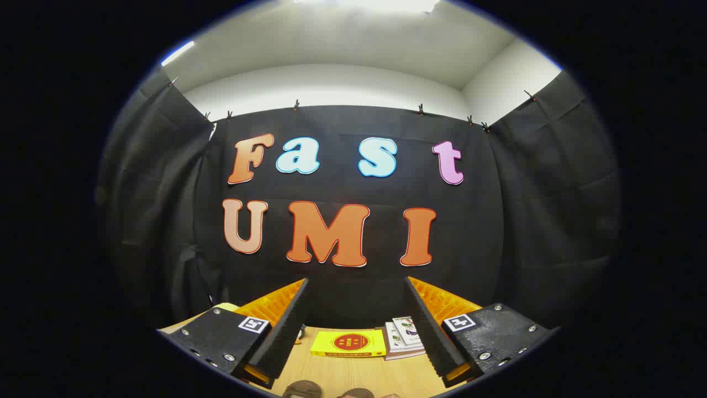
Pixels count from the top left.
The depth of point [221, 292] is 733 mm.
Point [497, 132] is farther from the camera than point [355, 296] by 193 mm.
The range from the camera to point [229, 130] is 937 mm.
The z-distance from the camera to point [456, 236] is 770 mm.
